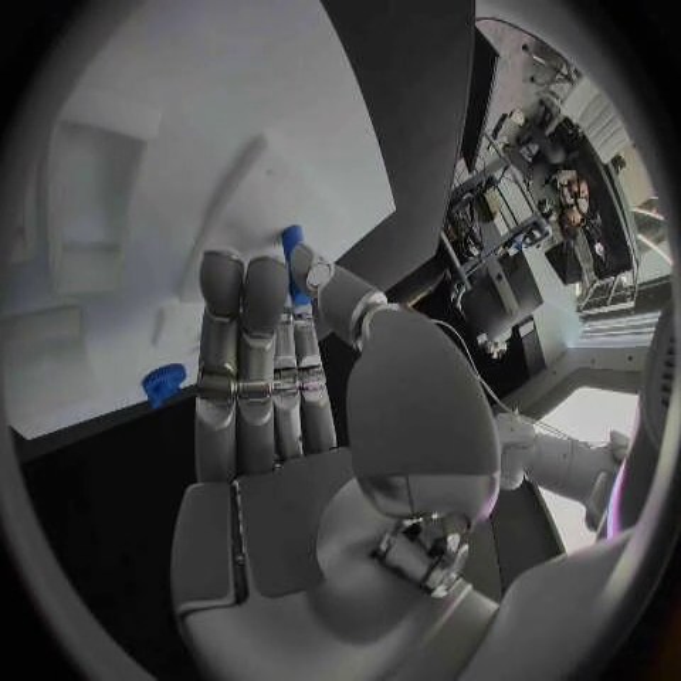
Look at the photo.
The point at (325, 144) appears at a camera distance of 9 centimeters.
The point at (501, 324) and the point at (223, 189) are 129 centimeters apart.
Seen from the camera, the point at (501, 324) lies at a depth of 85 centimeters.
